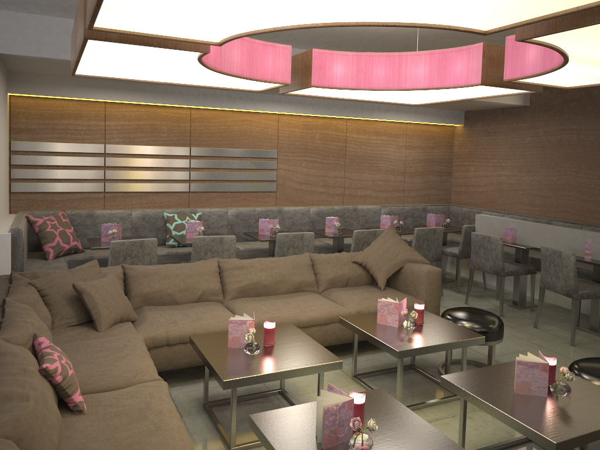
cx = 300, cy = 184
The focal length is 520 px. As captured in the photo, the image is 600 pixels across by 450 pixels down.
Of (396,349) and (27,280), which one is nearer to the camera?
(396,349)

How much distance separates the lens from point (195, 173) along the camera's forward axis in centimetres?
587

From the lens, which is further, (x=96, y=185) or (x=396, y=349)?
(x=96, y=185)

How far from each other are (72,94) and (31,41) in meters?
1.18

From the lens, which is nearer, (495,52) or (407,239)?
(495,52)

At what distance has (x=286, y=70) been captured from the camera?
2.99 metres

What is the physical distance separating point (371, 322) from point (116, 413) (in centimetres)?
175

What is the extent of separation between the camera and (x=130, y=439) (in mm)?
1962

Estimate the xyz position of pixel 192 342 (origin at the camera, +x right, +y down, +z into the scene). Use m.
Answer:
(-0.62, 0.91, 2.98)

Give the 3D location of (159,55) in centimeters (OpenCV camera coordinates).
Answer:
(-61, -56, 226)

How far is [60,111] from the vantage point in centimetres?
524

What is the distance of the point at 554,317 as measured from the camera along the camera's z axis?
16.4 ft

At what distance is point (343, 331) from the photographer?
3742 mm

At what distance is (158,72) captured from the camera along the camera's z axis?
2754 millimetres

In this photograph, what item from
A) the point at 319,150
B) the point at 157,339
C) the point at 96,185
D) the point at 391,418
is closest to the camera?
the point at 391,418

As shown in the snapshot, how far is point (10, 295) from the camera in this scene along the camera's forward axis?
9.55 ft

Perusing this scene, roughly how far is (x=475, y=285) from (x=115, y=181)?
169 inches

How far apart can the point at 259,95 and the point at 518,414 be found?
448 cm

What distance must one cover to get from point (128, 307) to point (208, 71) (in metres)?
1.67

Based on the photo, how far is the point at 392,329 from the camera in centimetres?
327

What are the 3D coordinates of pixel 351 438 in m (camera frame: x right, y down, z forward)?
(0.19, 0.94, 1.91)

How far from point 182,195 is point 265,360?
11.2 ft

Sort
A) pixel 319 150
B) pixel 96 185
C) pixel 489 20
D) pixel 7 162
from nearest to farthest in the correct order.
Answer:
pixel 489 20 < pixel 7 162 < pixel 96 185 < pixel 319 150
